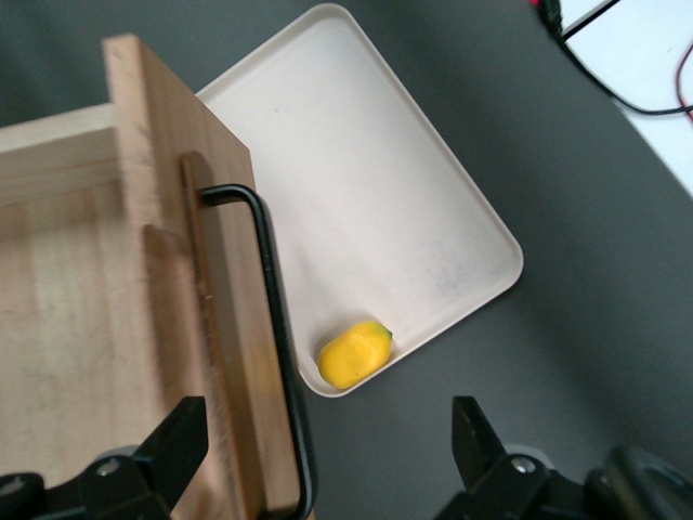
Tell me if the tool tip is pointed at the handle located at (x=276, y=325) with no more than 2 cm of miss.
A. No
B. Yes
A
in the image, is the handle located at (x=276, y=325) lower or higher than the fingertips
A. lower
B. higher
B
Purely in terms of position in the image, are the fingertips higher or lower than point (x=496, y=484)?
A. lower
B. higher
B
